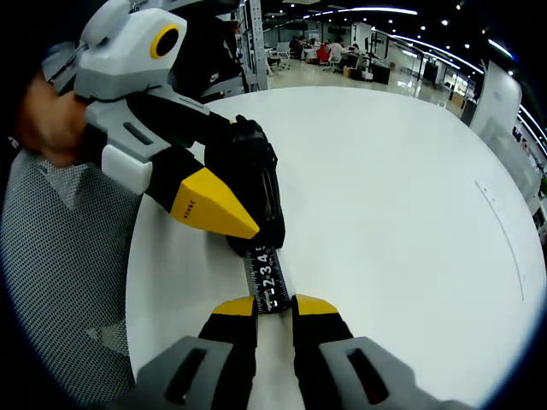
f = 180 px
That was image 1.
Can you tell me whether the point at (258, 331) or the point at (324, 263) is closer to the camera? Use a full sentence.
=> Comparing the point at (258, 331) with the point at (324, 263), the nearer to the camera is the point at (258, 331).
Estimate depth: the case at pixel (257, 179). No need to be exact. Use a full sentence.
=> The estimated depth of the case at pixel (257, 179) from the camera is 108 millimetres.
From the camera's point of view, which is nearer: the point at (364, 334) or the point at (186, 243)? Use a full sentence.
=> In the depth comparison of the point at (364, 334) and the point at (186, 243), the closer one is the point at (364, 334).
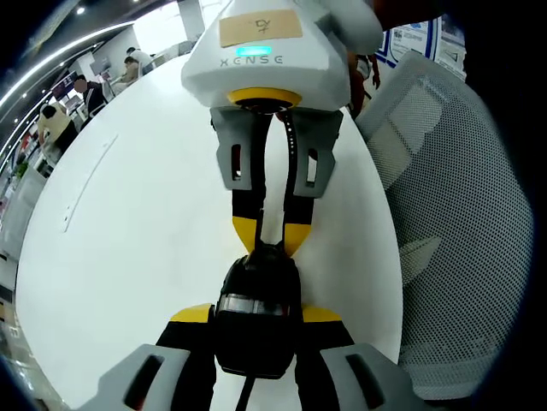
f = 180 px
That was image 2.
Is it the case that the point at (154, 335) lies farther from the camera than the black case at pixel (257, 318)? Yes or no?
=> yes
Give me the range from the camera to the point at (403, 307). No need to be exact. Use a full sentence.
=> The camera's distance to the point at (403, 307) comes out to 130 millimetres.
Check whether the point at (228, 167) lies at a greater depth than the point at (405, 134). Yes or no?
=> no
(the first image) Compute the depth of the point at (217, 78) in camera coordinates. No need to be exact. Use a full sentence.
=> The camera depth at the point at (217, 78) is 680 millimetres.
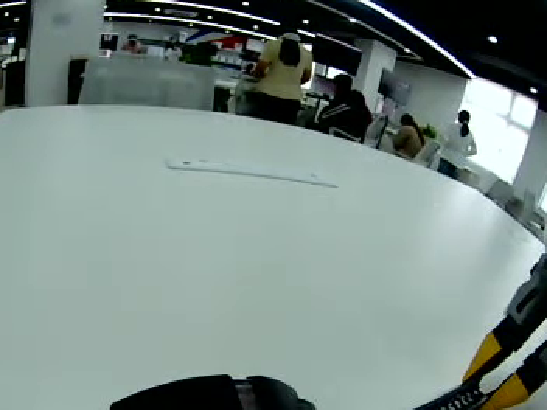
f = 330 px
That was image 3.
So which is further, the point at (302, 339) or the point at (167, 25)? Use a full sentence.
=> Comparing how far the point at (302, 339) and the point at (167, 25) are from the camera, the farther is the point at (167, 25).
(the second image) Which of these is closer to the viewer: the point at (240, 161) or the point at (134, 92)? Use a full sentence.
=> Looking at the point at (240, 161) and the point at (134, 92), what sits nearer the lens is the point at (240, 161).
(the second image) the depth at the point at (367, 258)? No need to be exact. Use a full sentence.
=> From the look of it, the point at (367, 258) is 162 millimetres from the camera.
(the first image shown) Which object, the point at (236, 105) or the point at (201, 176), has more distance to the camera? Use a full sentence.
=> As for the point at (236, 105) and the point at (201, 176), the farther away is the point at (236, 105).
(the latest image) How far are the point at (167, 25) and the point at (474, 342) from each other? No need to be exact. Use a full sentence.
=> As the crow flies, the point at (167, 25) to the point at (474, 342) is 7244 millimetres.
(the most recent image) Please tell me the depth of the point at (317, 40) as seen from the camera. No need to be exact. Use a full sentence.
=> From where the picture was taken, the point at (317, 40) is about 6320 millimetres away.
